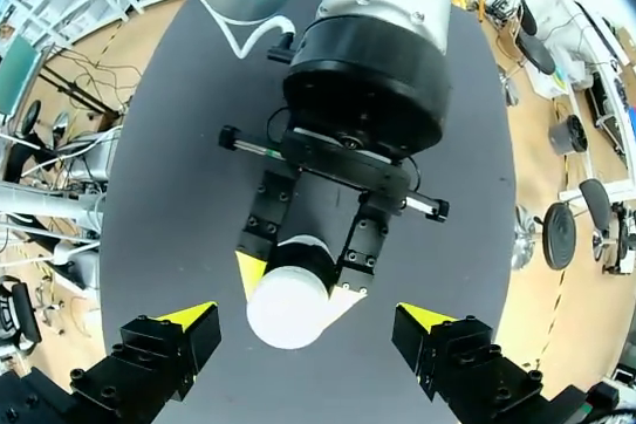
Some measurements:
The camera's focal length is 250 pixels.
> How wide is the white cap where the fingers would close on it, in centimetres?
3.9
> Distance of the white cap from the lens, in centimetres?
11.1
